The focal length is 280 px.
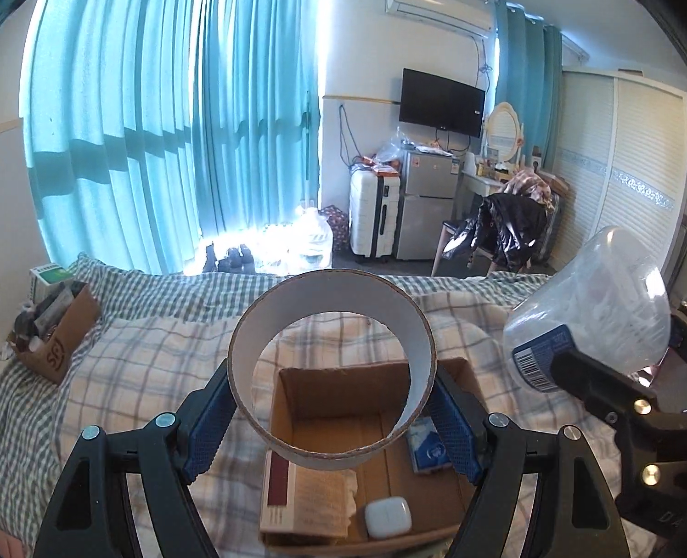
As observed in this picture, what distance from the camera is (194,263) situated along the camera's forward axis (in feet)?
5.75

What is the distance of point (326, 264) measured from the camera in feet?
5.75

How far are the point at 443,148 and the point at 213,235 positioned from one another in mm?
2002

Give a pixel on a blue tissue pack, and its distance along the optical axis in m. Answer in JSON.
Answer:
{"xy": [427, 448], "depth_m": 0.281}

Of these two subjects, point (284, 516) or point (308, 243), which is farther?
point (308, 243)

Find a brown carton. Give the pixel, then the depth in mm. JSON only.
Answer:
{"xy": [305, 503], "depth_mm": 167}

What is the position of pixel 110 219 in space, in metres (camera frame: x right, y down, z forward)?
(-0.898, -0.243, 0.806)

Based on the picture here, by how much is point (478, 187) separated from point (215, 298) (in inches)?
79.01

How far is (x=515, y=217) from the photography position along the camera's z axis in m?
1.16

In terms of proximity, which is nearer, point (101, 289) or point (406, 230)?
point (101, 289)

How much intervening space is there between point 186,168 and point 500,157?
241.8 cm

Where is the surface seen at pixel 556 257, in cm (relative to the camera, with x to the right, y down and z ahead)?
(203.9, -22.2, 213.6)

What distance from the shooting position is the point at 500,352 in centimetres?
37.6

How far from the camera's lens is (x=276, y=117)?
184.2cm

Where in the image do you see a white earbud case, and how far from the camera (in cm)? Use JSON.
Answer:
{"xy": [388, 517], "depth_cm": 21.6}

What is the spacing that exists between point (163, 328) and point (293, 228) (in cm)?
130.3

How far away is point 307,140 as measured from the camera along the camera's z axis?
78.24 inches

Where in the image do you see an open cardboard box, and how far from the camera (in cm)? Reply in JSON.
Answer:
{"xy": [365, 384], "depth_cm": 30.1}

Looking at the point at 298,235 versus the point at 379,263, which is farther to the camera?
the point at 379,263

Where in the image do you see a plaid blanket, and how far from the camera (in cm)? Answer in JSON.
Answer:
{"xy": [149, 370], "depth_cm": 31.9}

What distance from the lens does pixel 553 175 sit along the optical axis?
1.86m

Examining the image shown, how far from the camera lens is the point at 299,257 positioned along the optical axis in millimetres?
1682

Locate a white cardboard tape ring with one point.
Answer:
[328,292]
